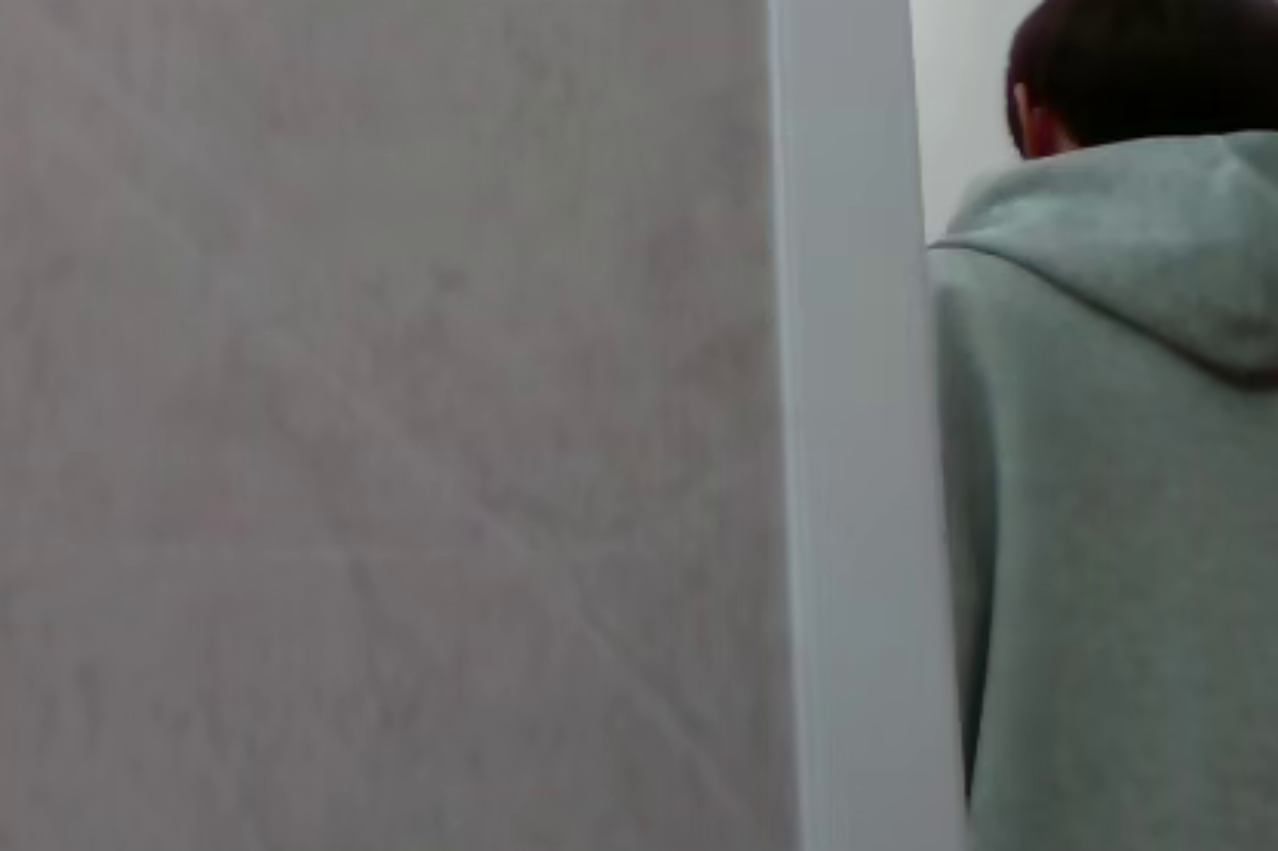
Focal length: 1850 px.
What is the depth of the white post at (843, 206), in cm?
76.5
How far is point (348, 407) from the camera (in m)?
0.67
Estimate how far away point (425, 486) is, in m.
0.66
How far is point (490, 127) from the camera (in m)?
0.72
